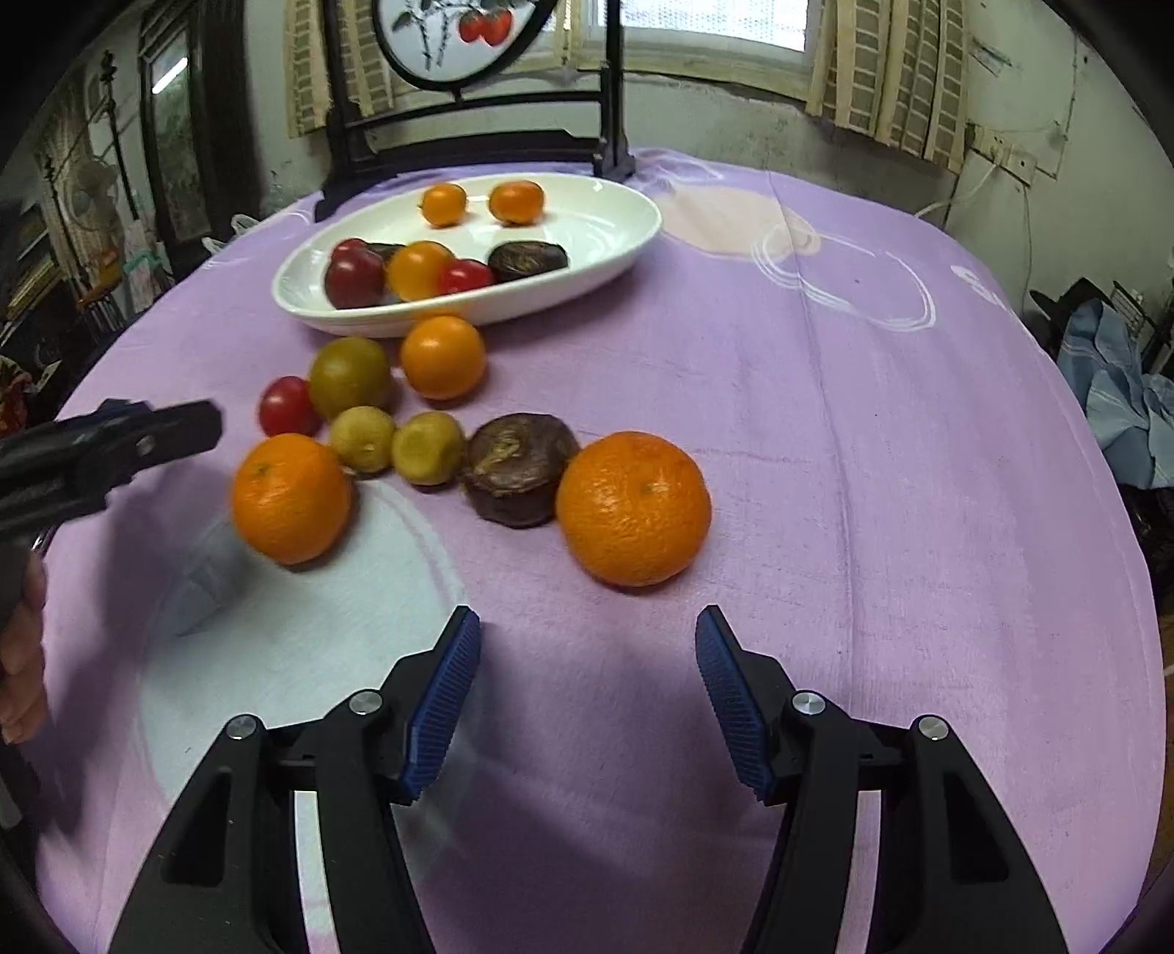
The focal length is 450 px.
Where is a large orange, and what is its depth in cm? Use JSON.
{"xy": [632, 508], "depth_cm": 11.6}
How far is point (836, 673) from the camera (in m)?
0.114
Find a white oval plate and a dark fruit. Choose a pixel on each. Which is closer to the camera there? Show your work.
White oval plate: pixel (623, 213), depth ≈ 27.1 cm
Dark fruit: pixel (518, 470), depth ≈ 13.8 cm
Compare the depths: 13.8 < 27.1
Answer: dark fruit
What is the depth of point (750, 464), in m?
0.163
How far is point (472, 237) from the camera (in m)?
0.287
